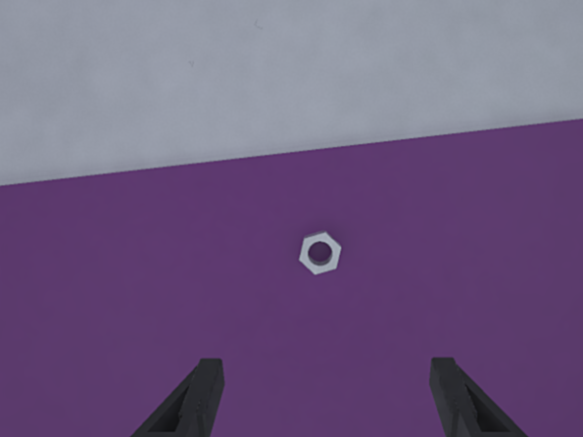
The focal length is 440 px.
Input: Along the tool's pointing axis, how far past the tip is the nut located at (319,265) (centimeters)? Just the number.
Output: 7.8
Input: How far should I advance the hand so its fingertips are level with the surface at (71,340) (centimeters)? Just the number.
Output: 7.3
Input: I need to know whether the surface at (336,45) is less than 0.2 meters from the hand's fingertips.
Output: Yep
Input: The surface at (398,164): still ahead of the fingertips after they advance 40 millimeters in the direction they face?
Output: Yep
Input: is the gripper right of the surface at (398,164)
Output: Nope
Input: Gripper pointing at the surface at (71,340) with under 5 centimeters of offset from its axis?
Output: Nope
